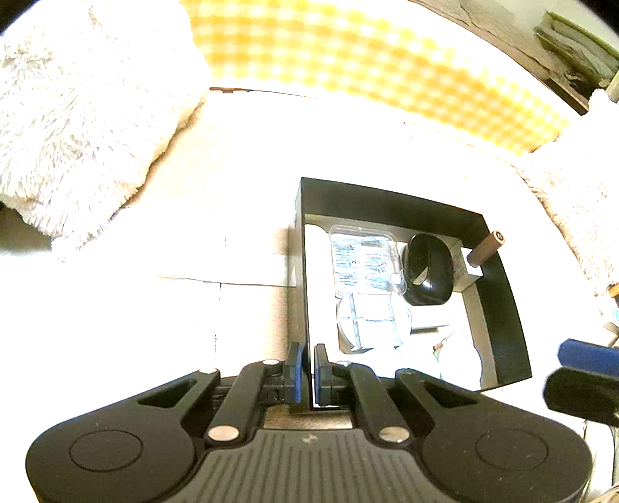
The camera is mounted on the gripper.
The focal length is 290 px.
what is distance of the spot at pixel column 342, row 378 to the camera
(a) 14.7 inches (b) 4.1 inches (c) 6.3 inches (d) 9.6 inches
b
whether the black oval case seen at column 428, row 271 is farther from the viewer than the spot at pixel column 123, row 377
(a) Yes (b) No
a
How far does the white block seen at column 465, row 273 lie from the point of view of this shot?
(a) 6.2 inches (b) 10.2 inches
b
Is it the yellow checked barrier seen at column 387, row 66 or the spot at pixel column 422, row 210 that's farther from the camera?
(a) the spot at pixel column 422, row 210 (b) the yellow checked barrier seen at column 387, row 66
b
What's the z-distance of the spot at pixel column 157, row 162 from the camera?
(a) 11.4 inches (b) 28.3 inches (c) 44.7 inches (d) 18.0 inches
a
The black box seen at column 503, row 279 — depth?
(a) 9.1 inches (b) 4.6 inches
a
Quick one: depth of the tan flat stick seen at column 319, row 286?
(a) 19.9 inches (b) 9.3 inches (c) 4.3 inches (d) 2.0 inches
b
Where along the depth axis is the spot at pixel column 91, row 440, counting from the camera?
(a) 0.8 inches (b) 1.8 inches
b
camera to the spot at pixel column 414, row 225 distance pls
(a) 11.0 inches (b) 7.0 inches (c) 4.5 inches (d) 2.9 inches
a
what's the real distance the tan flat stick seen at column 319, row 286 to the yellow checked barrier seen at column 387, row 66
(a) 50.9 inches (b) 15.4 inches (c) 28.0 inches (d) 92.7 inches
b
